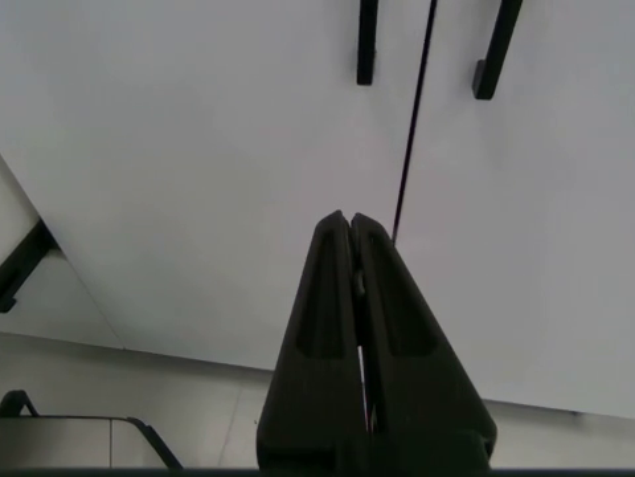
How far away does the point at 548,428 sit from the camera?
703 mm

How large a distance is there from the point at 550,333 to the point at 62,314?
26.17 inches

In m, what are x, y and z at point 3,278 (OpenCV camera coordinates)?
(-0.336, 0.043, 0.451)

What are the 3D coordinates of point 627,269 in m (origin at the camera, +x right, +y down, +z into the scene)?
(0.310, 0.031, 0.420)

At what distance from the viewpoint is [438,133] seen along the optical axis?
33.9 cm

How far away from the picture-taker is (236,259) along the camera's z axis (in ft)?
1.588

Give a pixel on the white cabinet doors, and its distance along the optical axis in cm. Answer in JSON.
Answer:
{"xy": [230, 172], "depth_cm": 39.5}

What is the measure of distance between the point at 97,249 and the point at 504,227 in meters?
0.448

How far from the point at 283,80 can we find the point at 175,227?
21.5cm

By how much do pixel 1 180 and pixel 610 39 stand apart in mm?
554

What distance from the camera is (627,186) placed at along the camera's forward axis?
1.152 feet

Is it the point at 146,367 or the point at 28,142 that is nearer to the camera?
the point at 28,142

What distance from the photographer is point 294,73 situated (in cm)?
31.7

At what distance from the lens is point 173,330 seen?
2.020 feet

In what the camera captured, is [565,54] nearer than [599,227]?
Yes

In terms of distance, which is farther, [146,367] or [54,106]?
[146,367]

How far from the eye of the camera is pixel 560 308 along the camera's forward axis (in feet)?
1.562

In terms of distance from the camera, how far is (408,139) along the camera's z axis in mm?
347
